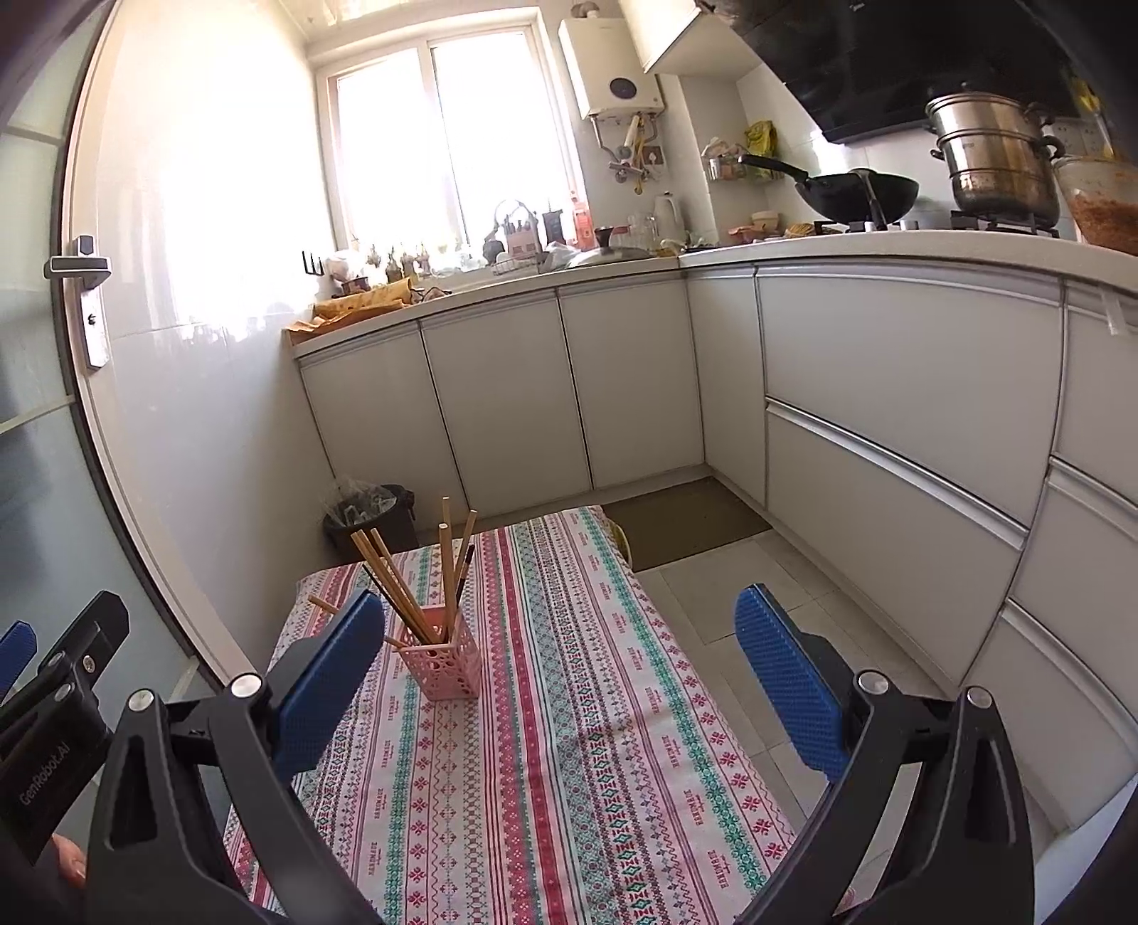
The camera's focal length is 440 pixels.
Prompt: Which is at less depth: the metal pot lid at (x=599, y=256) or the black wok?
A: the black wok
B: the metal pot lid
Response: A

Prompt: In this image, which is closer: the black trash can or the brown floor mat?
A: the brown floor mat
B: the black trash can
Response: B

